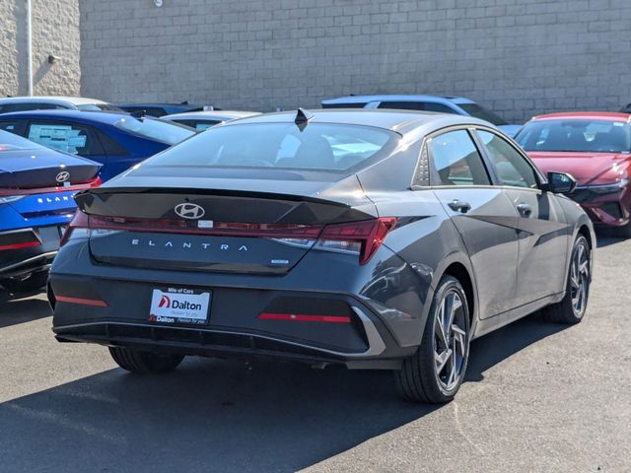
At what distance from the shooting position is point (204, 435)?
4.47 metres

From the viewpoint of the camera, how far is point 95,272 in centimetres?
457

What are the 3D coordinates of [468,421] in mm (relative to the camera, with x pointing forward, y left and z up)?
(4672, -755, -911)

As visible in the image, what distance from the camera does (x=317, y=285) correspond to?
13.7ft

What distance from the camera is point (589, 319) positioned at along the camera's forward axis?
7.13 metres

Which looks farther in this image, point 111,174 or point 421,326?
point 111,174

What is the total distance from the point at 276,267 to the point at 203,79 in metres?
22.7

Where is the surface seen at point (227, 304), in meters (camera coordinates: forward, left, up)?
(4.31, 0.40, -0.31)

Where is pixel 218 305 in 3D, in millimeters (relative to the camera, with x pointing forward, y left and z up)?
(4328, 443, -317)

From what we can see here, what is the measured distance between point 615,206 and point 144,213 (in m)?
7.75

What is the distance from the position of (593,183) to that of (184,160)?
7024 mm

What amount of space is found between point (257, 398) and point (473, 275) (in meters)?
1.34

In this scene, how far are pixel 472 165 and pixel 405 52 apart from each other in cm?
1881

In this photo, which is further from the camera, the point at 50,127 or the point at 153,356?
the point at 50,127

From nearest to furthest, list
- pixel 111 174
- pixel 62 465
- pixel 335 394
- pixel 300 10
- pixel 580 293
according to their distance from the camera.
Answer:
pixel 62 465
pixel 335 394
pixel 580 293
pixel 111 174
pixel 300 10

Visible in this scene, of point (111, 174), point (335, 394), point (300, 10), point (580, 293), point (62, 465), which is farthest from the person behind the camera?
point (300, 10)

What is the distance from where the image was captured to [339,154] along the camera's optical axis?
495 cm

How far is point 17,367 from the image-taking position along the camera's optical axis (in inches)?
225

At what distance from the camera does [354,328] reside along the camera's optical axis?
13.9 feet

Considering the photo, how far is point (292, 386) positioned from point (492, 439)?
1.31m

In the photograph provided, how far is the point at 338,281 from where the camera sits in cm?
418

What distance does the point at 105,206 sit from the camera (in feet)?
15.2

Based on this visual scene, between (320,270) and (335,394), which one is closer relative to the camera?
(320,270)
